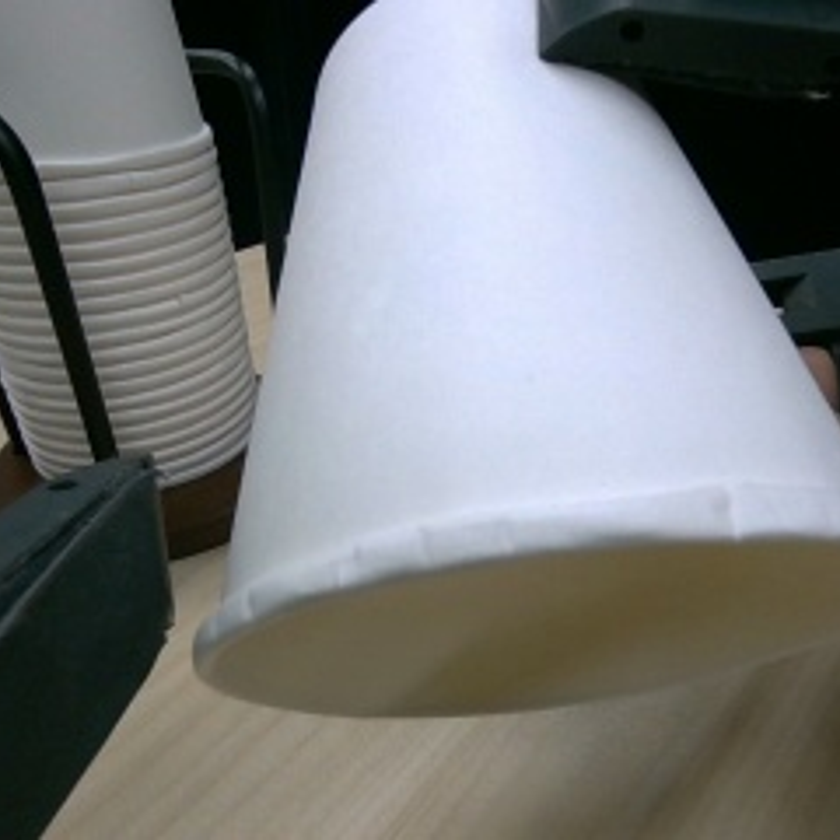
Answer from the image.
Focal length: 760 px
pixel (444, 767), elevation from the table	0.0 centimetres
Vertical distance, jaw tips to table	8.6 centimetres
